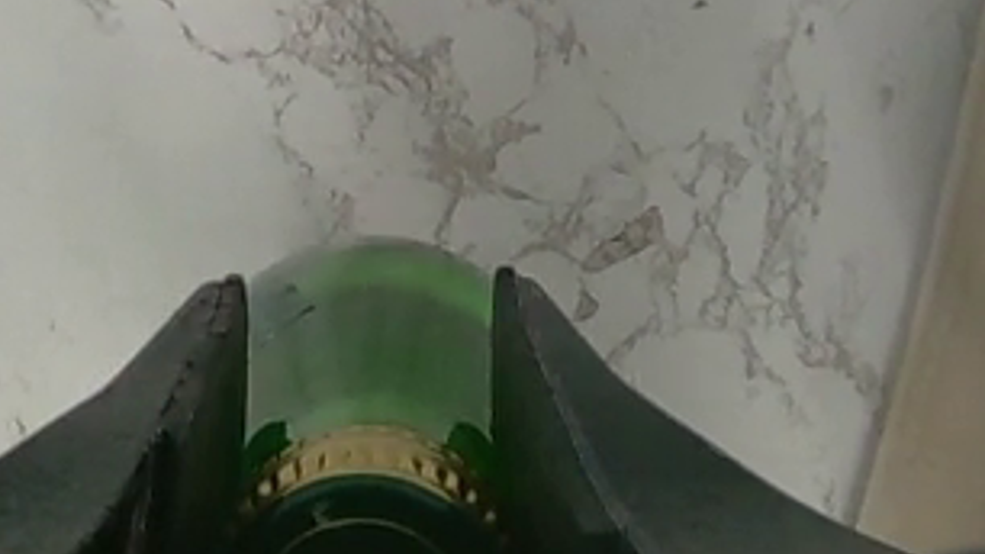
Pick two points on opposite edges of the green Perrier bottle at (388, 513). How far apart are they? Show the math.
Real size ≈ 1.9 cm
Edge pixels: (239, 513), (497, 513)
Size in pixels = 497 − 239 = 258 px
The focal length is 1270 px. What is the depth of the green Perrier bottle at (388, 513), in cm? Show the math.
Distance from the camera = focal length × real size ÷ size in pixels = 1270 × 1.9 ÷ 258 = 9.4 cm
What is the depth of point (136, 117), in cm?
35.3
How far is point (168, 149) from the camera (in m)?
0.352
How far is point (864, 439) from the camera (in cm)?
35.0
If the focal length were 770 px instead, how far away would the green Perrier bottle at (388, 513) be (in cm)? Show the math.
Distance from the camera = focal length × real size ÷ size in pixels = 770 × 1.9 ÷ 258 = 5.7 cm
